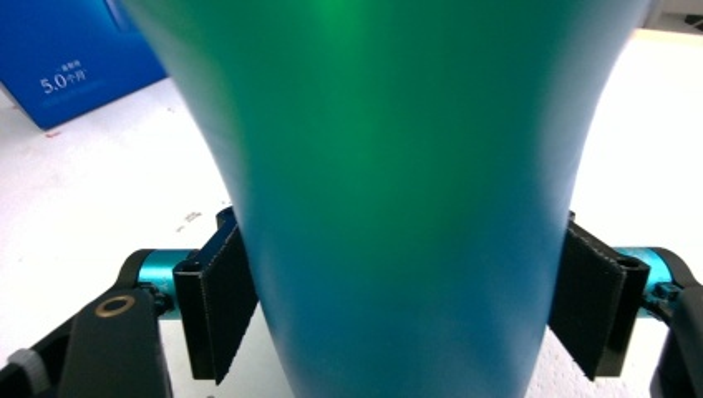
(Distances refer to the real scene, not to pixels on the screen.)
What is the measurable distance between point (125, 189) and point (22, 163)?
110mm

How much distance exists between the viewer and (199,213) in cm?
20.5

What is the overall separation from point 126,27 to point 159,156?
145 millimetres

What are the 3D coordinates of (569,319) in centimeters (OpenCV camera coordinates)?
(4.8, 2.7, 7.9)

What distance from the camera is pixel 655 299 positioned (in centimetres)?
6.8

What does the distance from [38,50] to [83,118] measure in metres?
0.056

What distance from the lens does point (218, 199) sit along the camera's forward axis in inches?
8.31

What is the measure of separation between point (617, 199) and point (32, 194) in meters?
0.348

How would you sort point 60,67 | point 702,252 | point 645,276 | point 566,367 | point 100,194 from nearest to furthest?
point 645,276 → point 566,367 → point 702,252 → point 100,194 → point 60,67

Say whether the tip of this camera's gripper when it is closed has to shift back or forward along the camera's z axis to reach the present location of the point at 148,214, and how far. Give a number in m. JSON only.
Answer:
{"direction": "forward", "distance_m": 0.097}

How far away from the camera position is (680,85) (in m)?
0.247

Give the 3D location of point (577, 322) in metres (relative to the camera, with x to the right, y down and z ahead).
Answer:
(0.048, 0.026, 0.076)

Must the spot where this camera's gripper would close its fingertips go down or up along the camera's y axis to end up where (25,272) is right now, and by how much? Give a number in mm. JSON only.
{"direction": "down", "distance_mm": 32}

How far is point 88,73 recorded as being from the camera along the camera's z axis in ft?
0.995

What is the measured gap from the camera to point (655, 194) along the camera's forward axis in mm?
179

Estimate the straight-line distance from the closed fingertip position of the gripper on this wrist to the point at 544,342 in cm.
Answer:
7.9

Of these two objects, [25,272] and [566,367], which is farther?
[25,272]

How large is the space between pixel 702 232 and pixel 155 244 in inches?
10.38

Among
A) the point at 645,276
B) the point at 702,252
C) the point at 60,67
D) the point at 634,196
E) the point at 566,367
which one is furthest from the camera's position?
the point at 60,67

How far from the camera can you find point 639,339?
4.93 inches

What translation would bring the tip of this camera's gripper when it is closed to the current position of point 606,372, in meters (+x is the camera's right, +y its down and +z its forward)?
(0.042, 0.028, -0.041)

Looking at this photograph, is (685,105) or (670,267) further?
(685,105)

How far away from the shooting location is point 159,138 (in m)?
0.269

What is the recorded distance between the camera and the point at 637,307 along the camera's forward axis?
0.067 m

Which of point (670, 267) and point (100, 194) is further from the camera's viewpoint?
point (100, 194)

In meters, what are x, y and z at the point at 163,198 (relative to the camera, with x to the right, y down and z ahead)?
(-0.114, 0.000, 0.219)
